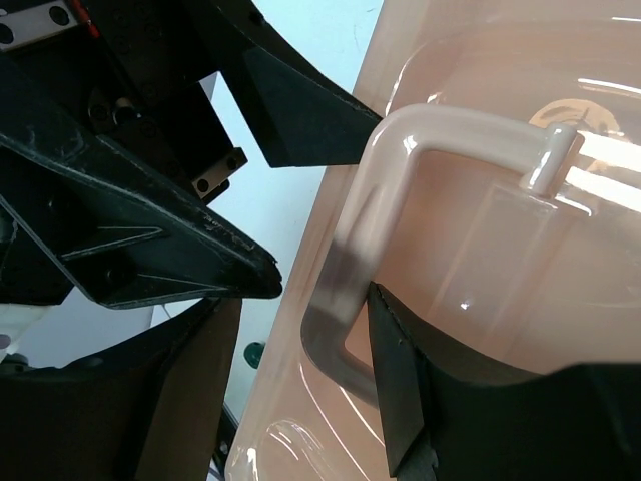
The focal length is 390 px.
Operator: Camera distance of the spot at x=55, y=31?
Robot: Roughly 5.2 in
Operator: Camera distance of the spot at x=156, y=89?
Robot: Roughly 6.1 in
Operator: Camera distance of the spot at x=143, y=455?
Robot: Roughly 2.8 in
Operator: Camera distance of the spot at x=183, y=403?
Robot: Roughly 3.4 in
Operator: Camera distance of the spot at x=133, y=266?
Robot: Roughly 5.5 in
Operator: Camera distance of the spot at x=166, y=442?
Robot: Roughly 3.1 in
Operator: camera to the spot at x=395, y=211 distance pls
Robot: Roughly 5.4 in
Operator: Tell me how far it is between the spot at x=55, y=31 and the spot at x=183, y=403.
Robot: Roughly 5.2 in
